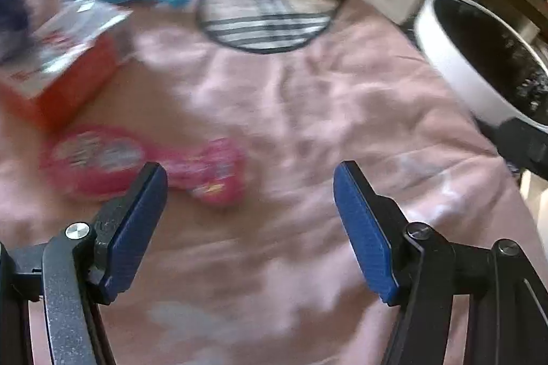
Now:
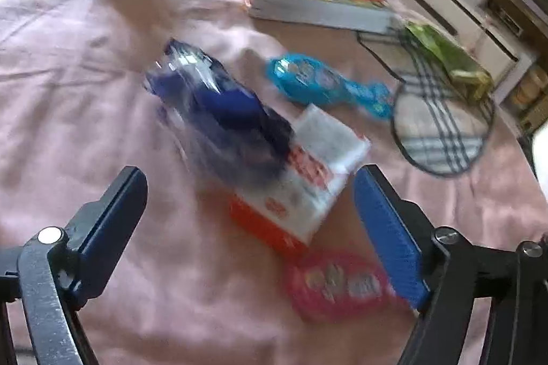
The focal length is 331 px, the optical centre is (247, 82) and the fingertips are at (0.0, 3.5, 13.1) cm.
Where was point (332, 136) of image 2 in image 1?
[91, 15]
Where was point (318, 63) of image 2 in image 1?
out of view
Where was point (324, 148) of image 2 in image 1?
[80, 26]
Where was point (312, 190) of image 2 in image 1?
[56, 58]
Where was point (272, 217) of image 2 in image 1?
[15, 85]
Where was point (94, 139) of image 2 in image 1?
out of view
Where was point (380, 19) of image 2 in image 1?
out of view
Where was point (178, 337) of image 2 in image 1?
out of view
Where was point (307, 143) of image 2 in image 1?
[66, 25]
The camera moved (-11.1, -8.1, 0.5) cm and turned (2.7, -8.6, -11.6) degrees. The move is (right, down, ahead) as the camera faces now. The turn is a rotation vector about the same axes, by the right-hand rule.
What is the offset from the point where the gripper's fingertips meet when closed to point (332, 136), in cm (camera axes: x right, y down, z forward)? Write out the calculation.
Match in image 1: (91, 15)
Lens distortion: too large to triangulate
Estimated depth ≈ 19.5 cm
Right of the camera ≈ 5.2 cm
Down from the camera ≈ 3.3 cm
Offset = (right, down, depth) − fingertips = (5.2, 3.3, 19.5) − (0.0, 3.5, 13.1) = (5.2, -0.2, 6.4) cm
Would closing now pinch that exact spot? no
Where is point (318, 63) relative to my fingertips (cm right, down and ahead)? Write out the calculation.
Match in image 1: out of view, so can't triangulate
Estimated depth ≈ 25.8 cm
Right of the camera = (x − centre x) × depth ÷ focal length = (318 − 247) × 25.8 ÷ 331 = 5.5 cm
Down from the camera = (y − centre y) × depth ÷ focal length = (63 − 82) × 25.8 ÷ 331 = -1.5 cm
Offset = (right, down, depth) − fingertips = (5.5, -1.5, 25.8) − (0.0, 3.5, 13.1) = (5.5, -5.0, 12.7) cm
Would closing now pinch that exact spot? no
